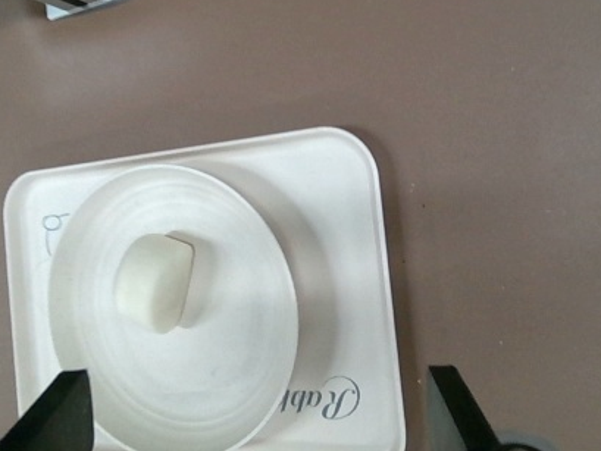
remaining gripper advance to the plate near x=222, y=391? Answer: 213 millimeters
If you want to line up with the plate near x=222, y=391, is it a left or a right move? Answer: left
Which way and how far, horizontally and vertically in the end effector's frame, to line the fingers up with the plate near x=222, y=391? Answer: 38 millimeters to the left, then 117 millimeters down
